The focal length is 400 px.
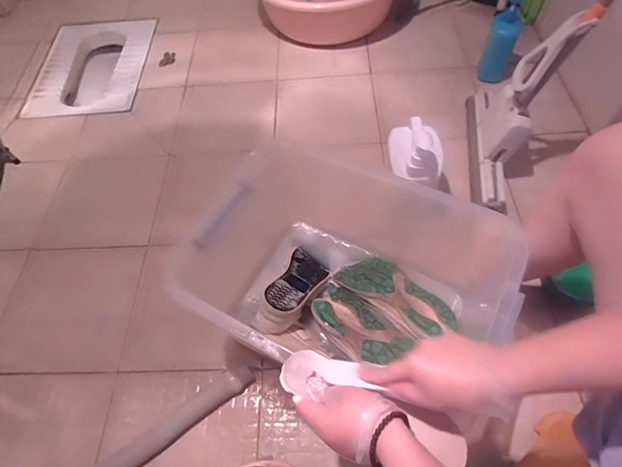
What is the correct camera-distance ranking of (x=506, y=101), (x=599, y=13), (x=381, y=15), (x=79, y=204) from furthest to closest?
(x=381, y=15)
(x=79, y=204)
(x=506, y=101)
(x=599, y=13)

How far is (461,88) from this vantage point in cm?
119.0

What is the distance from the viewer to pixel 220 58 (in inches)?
53.44

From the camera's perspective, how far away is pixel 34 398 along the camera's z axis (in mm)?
852

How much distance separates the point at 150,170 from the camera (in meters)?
1.115

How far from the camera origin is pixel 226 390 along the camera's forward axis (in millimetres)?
775

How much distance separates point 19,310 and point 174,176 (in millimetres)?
483

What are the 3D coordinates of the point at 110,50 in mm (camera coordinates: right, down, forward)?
(-733, -670, 1457)

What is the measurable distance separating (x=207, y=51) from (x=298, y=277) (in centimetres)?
97.0

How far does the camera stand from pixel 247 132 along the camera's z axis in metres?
1.177

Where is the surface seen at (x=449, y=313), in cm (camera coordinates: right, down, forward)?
(25.5, 14.7, 73.0)

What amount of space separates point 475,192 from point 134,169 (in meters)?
0.914

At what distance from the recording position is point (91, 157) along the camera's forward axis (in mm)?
1165

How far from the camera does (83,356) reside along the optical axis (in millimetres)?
846

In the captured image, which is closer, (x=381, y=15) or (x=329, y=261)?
(x=329, y=261)

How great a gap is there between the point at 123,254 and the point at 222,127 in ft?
1.544

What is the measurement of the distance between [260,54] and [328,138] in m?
0.463

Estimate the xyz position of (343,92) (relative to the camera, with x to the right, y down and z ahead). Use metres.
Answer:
(0.097, -0.425, 1.198)

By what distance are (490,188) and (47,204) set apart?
114.2cm

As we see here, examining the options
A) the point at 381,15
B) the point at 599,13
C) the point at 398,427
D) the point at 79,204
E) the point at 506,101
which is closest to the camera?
the point at 398,427

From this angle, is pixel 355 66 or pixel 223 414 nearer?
pixel 223 414

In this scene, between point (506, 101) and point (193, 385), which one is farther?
point (506, 101)

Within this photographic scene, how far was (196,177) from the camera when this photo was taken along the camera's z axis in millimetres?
1106
